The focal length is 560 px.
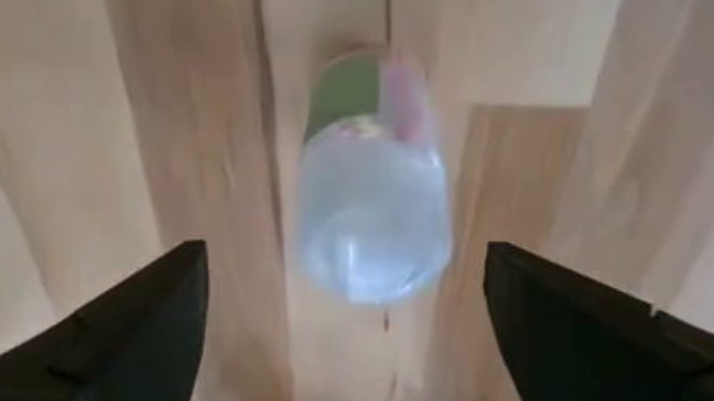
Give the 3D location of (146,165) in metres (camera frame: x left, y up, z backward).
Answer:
(0.065, 0.011, -0.168)

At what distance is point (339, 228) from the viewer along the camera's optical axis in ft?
0.335

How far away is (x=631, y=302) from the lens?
82 mm

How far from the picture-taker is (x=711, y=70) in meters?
0.150

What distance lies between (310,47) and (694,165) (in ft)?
0.374

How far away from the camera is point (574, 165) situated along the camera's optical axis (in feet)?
0.553

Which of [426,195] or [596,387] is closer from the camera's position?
[596,387]

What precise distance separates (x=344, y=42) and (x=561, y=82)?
2.29 inches

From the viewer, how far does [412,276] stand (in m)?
0.106

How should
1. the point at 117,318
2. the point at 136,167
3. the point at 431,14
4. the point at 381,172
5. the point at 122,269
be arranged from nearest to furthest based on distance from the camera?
the point at 117,318
the point at 381,172
the point at 431,14
the point at 136,167
the point at 122,269

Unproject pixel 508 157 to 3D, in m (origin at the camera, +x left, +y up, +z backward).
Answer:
(-0.043, 0.013, -0.166)

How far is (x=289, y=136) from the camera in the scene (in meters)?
0.162

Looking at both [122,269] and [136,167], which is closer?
[136,167]

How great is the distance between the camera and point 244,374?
23.3 cm

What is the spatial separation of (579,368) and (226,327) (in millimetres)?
159

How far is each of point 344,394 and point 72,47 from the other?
17.3cm

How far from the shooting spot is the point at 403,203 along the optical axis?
0.103 metres

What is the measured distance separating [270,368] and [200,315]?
14.5 centimetres

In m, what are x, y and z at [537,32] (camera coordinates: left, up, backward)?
(-0.045, 0.042, -0.143)

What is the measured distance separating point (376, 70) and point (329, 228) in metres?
0.048

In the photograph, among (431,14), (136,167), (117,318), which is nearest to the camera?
(117,318)

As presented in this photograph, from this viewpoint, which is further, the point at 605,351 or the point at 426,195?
the point at 426,195

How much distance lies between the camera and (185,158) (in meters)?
0.166
